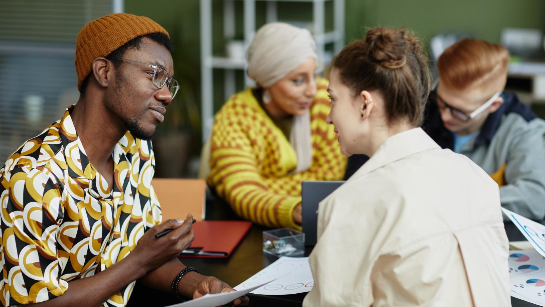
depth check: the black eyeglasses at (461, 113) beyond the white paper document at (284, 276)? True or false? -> True.
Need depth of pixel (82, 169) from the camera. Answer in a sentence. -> From the look of it, pixel (82, 169) is 1.50 m from the camera.
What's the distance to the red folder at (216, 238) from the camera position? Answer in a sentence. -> The distance from the camera to the red folder at (216, 238) is 1.82 m.
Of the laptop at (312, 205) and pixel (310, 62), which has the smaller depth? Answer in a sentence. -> For the laptop at (312, 205) versus pixel (310, 62), closer to the camera is the laptop at (312, 205).
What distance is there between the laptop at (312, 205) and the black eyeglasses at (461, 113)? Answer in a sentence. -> The laptop at (312, 205) and the black eyeglasses at (461, 113) are 0.56 m apart.
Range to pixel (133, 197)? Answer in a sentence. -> In this image, the depth of pixel (133, 197) is roughly 1.65 m.
